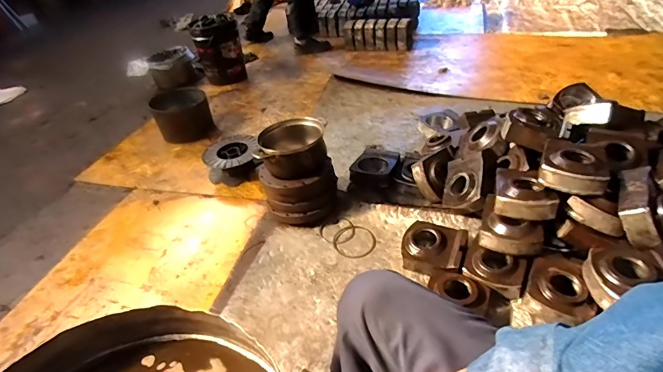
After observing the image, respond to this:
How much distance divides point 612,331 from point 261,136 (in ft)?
4.014

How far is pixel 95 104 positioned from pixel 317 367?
90.49 inches

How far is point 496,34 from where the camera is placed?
7.539ft

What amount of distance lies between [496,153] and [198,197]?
1.127 m

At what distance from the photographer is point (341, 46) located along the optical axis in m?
2.541

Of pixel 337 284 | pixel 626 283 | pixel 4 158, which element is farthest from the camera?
pixel 4 158

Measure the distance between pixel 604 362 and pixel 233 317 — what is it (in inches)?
40.10

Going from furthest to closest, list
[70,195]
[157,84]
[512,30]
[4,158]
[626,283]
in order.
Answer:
[157,84]
[512,30]
[4,158]
[70,195]
[626,283]

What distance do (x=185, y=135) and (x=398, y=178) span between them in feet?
3.760

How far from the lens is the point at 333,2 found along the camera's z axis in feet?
8.748

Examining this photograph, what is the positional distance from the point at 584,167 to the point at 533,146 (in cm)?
17.7

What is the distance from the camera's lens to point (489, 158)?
3.961ft

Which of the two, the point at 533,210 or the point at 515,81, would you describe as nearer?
the point at 533,210

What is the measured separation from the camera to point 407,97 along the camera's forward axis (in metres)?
1.907

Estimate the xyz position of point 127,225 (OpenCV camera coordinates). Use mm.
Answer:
(-795, 153, 1536)

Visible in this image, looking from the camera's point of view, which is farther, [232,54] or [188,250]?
[232,54]

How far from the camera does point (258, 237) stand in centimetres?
130.4

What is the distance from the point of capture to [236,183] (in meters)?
1.611

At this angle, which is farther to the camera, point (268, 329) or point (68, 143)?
point (68, 143)

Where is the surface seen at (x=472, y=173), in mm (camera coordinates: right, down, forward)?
(436, -39, 1226)

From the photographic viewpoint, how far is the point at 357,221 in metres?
1.326

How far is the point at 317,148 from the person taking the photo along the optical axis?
127.5cm

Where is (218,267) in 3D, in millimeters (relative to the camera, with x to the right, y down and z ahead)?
(-373, 270, 1300)
